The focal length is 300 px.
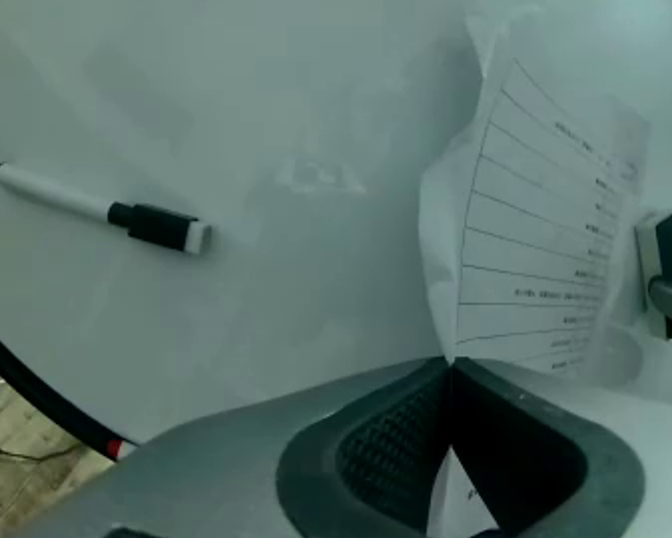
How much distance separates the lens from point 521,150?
0.443 ft

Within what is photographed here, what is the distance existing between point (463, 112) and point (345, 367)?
147 millimetres

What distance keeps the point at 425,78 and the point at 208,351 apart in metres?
0.170

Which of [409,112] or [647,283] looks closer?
[409,112]

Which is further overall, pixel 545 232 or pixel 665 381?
pixel 665 381

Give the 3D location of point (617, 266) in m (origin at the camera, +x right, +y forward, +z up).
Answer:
(0.212, 0.167, -0.007)

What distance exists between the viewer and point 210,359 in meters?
0.148

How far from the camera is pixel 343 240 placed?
0.143 meters

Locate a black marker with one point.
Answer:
[108,216]

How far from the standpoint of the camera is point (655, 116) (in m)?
0.146

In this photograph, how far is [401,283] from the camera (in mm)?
150

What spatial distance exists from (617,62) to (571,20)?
0.061m

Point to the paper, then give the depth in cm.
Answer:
[531, 228], 14.6 cm

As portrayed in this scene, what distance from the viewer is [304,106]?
0.130 metres

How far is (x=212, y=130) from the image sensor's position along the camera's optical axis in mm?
130

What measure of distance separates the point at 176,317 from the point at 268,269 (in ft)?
0.159

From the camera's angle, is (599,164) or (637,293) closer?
(599,164)

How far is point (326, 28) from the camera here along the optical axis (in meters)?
0.122

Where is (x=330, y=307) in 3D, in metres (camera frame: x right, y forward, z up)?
(-0.003, 0.149, -0.018)
